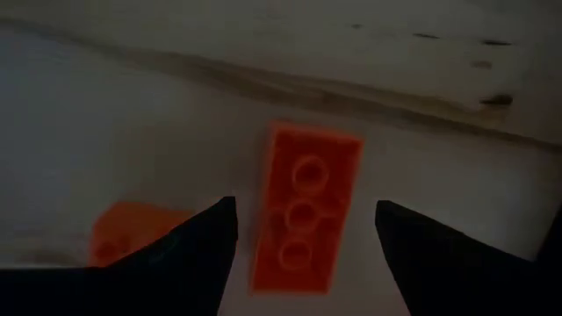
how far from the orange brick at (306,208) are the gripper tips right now About 7mm straight-line.
